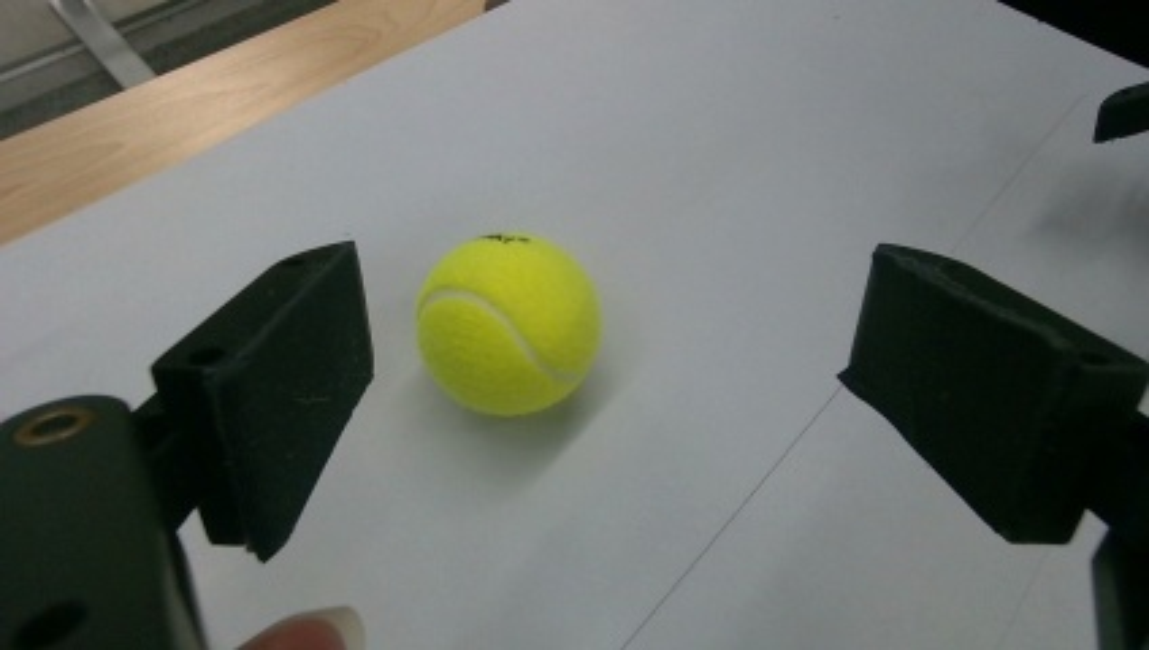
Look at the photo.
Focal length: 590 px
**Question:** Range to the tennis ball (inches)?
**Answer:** 7.4 inches

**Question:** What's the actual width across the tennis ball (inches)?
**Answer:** 2.4 inches

